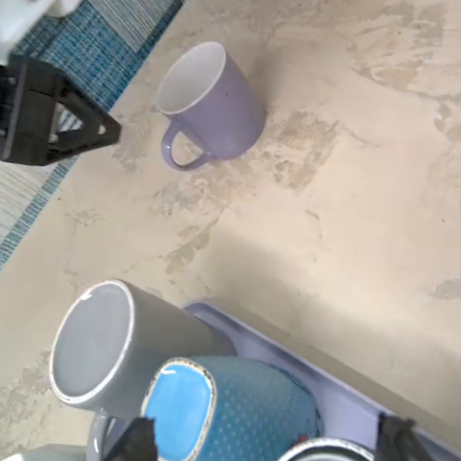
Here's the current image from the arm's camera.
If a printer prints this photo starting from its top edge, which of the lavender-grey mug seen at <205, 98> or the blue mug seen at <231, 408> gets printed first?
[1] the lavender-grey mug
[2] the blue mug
1
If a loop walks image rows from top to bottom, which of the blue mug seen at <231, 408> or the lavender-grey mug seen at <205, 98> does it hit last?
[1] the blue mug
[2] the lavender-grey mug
1
